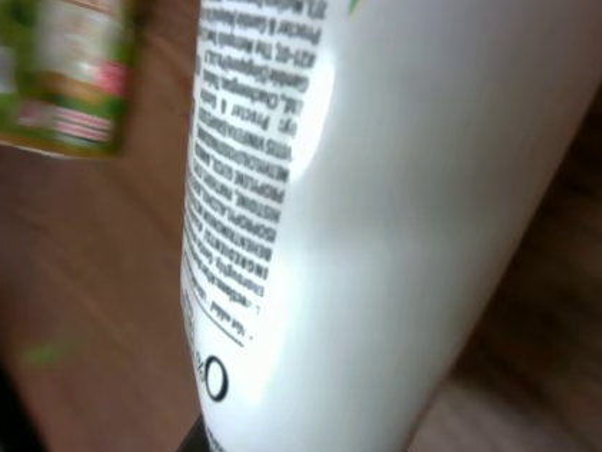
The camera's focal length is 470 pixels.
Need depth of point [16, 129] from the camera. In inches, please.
8 inches
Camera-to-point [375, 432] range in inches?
2 inches
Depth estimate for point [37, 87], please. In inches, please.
8 inches
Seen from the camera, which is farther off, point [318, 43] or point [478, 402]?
point [478, 402]
